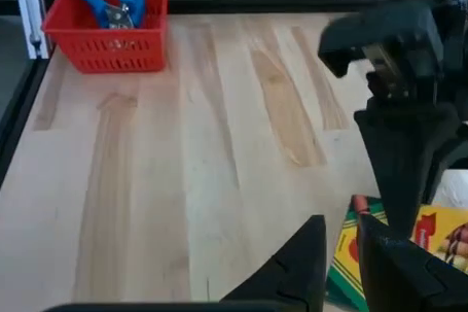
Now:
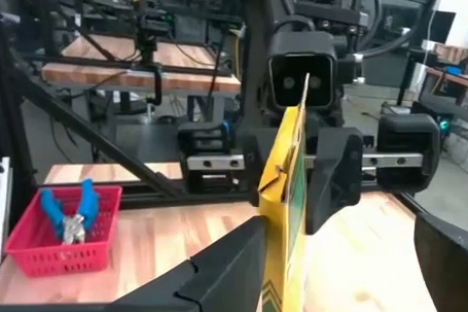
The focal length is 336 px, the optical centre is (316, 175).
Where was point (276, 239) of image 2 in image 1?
moved
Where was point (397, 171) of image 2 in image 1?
moved
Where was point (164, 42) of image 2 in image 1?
out of view
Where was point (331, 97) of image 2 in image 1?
moved
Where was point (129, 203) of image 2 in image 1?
[178, 4]
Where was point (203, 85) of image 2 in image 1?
out of view
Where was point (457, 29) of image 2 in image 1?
out of view
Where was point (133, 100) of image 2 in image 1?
out of view
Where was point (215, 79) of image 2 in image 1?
out of view
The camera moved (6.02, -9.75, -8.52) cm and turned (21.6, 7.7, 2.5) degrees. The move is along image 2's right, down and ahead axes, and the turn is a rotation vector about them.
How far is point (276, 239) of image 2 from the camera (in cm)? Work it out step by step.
Match in image 1: it moved, so can't triangulate
Estimated depth ≈ 11.2 cm
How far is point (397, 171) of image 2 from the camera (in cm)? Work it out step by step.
Match in image 1: it moved, so can't triangulate
Estimated depth ≈ 25.2 cm
